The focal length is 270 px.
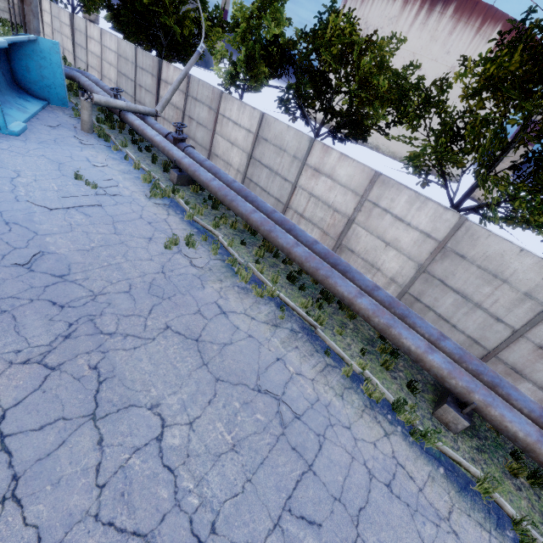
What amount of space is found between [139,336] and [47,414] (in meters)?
1.80

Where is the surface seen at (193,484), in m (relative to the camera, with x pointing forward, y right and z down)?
(3.90, -1.13, 3.06)

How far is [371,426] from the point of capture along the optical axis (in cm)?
566

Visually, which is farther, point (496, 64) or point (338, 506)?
point (496, 64)

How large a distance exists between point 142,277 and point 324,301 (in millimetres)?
5070

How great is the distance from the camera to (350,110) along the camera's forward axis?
1373cm

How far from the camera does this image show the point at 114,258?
22.8ft

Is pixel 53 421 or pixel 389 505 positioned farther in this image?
pixel 389 505

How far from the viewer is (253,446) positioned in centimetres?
457

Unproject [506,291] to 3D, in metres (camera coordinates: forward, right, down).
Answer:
(7.36, 6.36, 0.54)

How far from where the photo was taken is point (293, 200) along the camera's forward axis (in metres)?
11.4

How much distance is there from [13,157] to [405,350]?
13.4 m

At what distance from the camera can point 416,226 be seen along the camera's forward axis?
857 centimetres

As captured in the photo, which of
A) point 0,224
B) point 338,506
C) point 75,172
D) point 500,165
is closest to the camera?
point 338,506

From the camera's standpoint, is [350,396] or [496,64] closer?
[350,396]

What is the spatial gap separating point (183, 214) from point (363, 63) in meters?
10.1

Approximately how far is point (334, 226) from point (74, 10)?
38.1m

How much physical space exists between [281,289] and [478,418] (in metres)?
6.07

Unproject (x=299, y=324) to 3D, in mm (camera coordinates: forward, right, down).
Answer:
(7391, 751, 1443)

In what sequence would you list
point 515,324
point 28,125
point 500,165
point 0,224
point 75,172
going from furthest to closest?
point 500,165 > point 28,125 > point 75,172 > point 515,324 > point 0,224

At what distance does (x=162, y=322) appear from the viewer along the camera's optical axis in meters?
5.91

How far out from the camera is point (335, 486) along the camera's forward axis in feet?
14.8

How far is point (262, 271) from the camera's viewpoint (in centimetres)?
855
